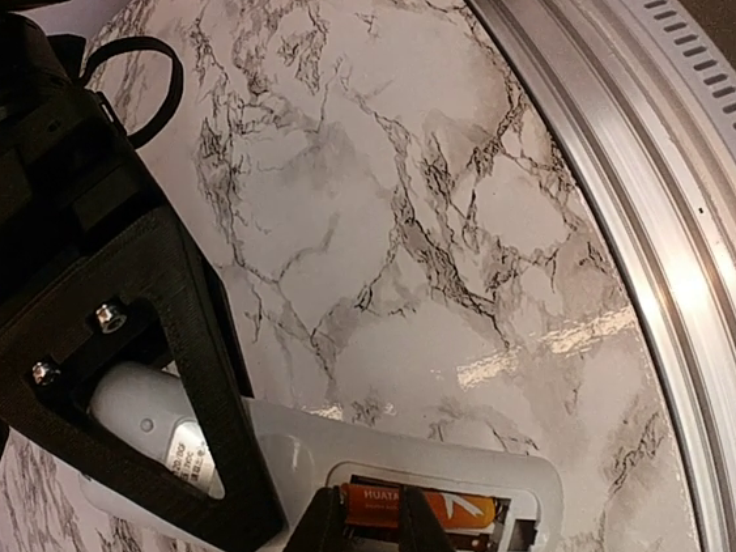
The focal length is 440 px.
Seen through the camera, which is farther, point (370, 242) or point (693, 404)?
point (370, 242)

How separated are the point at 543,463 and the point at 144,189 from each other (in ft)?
0.403

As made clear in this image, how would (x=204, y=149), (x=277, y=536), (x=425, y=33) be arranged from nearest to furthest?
(x=277, y=536) < (x=425, y=33) < (x=204, y=149)

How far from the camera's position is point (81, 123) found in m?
0.072

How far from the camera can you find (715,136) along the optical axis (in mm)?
179

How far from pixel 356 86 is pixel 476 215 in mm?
120

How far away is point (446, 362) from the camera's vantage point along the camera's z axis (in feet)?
0.707

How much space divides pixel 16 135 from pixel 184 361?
0.061 metres

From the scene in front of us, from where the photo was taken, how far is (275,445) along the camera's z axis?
10.2 centimetres

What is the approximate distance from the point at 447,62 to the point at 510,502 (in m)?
0.241

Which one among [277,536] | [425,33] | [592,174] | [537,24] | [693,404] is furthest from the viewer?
[425,33]

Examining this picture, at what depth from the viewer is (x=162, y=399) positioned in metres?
0.100

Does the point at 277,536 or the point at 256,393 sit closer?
the point at 277,536

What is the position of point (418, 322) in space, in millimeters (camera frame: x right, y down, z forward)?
(26, 24, 225)

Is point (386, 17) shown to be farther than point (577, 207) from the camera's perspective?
Yes

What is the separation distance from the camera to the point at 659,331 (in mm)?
178

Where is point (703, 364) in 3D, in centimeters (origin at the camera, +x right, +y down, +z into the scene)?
(16.1, 4.2, 16.6)

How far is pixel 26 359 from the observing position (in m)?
0.075

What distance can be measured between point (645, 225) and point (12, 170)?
0.794 ft

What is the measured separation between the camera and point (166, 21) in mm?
385

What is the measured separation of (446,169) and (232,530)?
0.203 meters

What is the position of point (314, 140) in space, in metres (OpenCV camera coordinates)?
(-0.034, -0.087, 0.273)

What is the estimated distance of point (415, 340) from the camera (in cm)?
22.4
